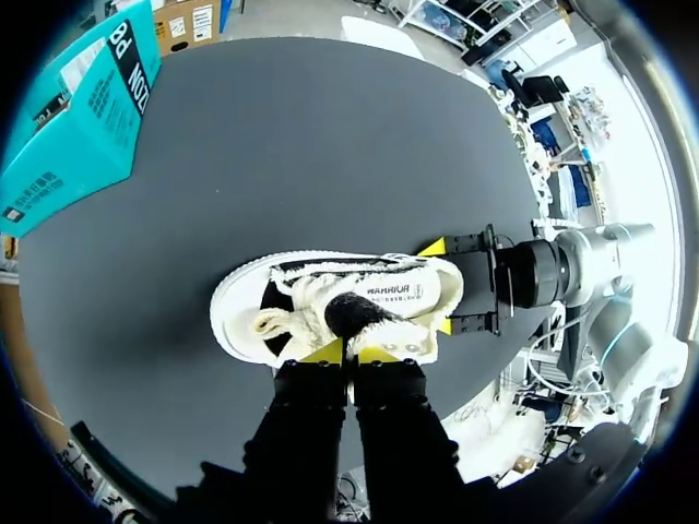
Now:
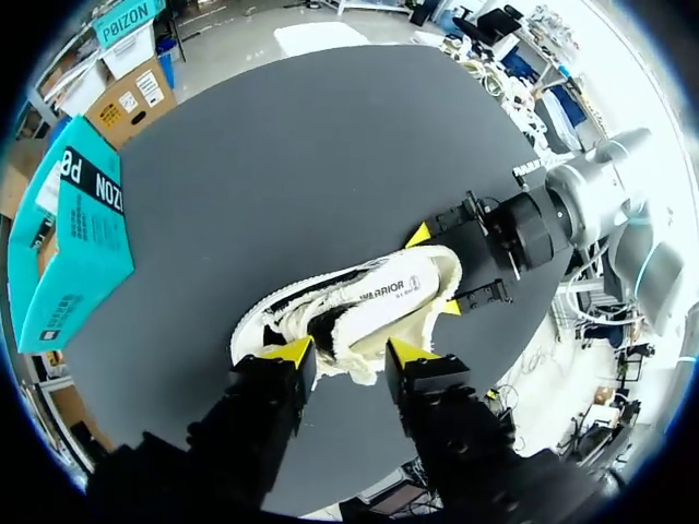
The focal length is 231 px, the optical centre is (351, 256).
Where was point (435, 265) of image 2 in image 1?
[439, 281]
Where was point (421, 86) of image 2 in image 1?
[466, 121]
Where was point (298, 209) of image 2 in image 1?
[331, 180]
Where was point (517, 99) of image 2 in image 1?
[535, 165]
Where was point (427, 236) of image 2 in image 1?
[442, 251]
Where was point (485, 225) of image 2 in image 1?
[495, 259]
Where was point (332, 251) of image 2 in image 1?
[350, 233]
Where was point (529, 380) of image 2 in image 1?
[458, 427]
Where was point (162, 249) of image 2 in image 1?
[171, 165]
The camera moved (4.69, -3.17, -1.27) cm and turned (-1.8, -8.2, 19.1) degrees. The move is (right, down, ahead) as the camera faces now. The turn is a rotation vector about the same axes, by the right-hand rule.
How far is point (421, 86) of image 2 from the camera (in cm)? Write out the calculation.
In image 1: (466, 121)
Lens distortion: too large to triangulate
Depth ≈ 35.8 cm
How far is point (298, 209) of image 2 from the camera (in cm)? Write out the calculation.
In image 1: (331, 180)
Lens distortion: small
Corrected for the turn = (331, 180) rotated by (1.8, 8.2, -19.1) degrees = (338, 178)
Parallax in x = 338 − 298 = 40 px
Pixels from centre = 338 − 351 = -13 px
Depth = (focal length × move right − pixels from centre × move ahead) / parallax = (231 × 4.69 − (-13) × (-1.27)) / 40 = (1083.39 − 16.51) / 40 = 1066.88 / 40 = 26.7 cm
